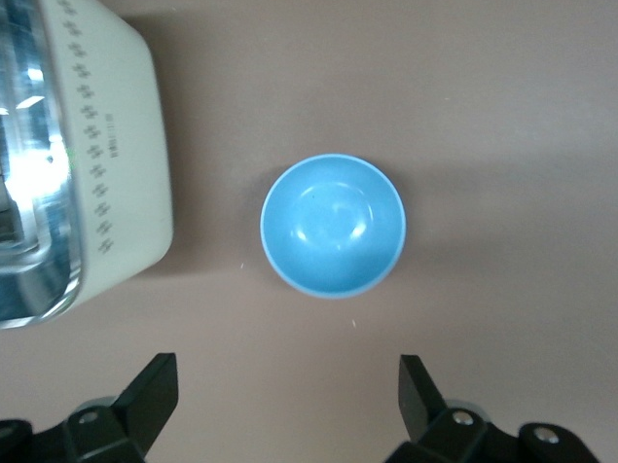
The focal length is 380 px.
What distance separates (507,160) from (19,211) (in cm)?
42.2

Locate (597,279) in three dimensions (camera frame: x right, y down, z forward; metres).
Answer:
(0.314, 0.053, 0.404)

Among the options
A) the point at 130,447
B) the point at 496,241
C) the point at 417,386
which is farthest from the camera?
the point at 496,241

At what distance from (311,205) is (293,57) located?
5.97 inches

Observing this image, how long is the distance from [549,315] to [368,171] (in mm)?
263

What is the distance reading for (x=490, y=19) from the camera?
0.372m

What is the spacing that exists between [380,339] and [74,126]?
0.350m

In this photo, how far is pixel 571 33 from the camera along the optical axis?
37.0 cm

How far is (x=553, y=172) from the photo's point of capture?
1.279 feet

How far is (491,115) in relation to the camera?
384mm

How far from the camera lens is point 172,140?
1.311 feet

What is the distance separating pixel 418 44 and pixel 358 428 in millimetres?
428

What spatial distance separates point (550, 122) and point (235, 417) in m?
0.477

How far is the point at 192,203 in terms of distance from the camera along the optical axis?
16.11 inches

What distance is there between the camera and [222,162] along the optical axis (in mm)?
402

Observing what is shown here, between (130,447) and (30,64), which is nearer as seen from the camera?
(130,447)

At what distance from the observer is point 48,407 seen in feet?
1.478

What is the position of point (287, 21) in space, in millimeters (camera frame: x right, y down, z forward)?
(-22, -211, 379)

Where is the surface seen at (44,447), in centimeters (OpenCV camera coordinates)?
(-7.1, 5.8, 10.0)

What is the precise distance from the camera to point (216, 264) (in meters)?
0.418

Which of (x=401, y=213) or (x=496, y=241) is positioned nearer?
(x=401, y=213)

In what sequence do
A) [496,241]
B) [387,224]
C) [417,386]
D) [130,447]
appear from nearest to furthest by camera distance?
[130,447]
[417,386]
[387,224]
[496,241]

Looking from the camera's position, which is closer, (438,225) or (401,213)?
(401,213)
